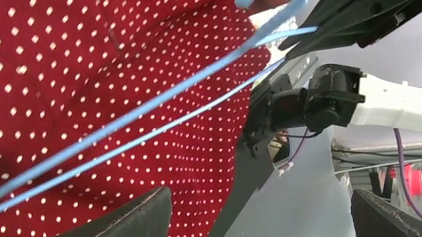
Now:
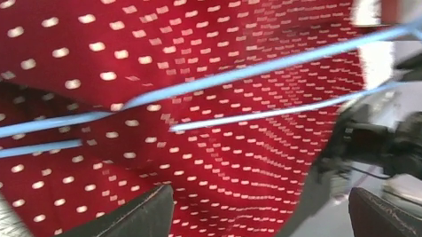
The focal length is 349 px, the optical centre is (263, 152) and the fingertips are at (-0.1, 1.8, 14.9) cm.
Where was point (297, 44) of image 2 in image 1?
[180, 35]
